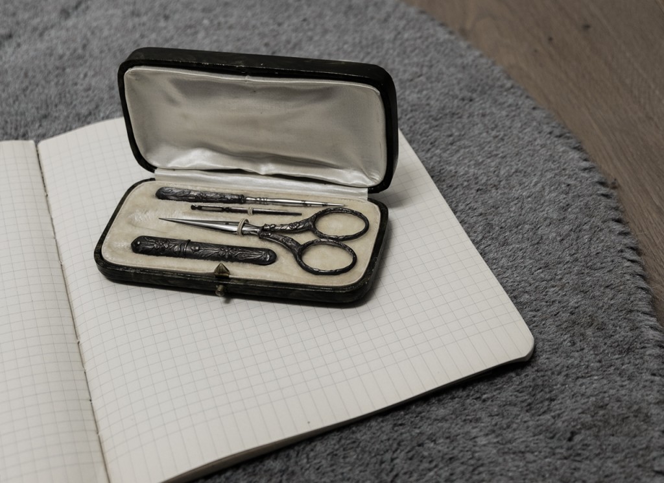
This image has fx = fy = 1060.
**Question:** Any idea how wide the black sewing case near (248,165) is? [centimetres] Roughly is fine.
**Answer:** 12cm

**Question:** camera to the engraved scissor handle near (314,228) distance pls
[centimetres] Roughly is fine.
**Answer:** 46cm

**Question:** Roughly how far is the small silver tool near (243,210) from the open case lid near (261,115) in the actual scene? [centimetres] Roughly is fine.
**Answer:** 4cm

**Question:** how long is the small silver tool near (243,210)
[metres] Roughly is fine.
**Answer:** 0.05m

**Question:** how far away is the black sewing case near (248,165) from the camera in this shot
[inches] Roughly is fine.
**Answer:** 19in

